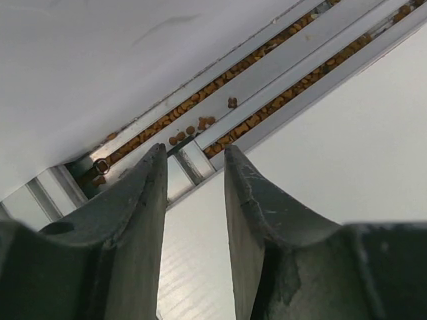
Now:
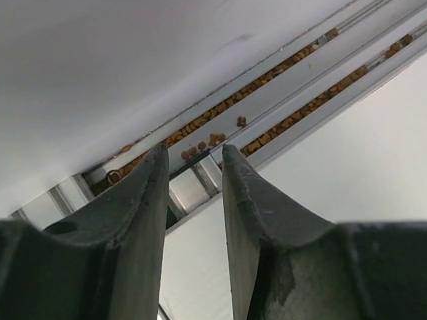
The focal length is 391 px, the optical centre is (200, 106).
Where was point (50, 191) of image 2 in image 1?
[29, 184]
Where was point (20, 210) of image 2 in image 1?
[2, 205]
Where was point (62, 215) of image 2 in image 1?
[43, 210]
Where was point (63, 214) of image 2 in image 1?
[44, 208]
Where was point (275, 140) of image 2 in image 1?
[264, 122]
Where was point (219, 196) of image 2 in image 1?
[204, 184]
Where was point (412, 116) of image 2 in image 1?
[422, 88]
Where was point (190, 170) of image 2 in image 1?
[173, 156]
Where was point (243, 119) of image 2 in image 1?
[233, 100]
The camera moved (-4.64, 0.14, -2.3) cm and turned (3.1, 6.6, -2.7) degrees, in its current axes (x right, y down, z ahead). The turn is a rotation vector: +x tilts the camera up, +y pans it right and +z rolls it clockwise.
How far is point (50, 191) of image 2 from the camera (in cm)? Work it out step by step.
Match in image 1: (29, 184)
Lens distortion: small
Corrected for the turn = (29, 184) rotated by (-3.1, -6.6, 2.7) degrees = (-35, 202)
Disparity in x = -35 - 50 = -85 px
Pixels from centre = -35 - 200 = -235 px
Depth = (focal length * move right - pixels from centre * move ahead) / disparity = (391 * (-4.64) - (-235) * (-2.3)) / (-85) = (-1814.24 - 540.5) / (-85) = -2354.74 / (-85) = 27.7 cm
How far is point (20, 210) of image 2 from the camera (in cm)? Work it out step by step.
Match in image 1: (2, 205)
Lens distortion: small
Corrected for the turn = (2, 205) rotated by (-3.1, -6.6, 2.7) degrees = (-68, 224)
Disparity in x = -68 - 20 = -88 px
Pixels from centre = -68 - 200 = -268 px
Depth = (focal length * move right - pixels from centre * move ahead) / disparity = (391 * (-4.64) - (-268) * (-2.3)) / (-88) = (-1814.24 - 616.4) / (-88) = -2430.64 / (-88) = 27.6 cm
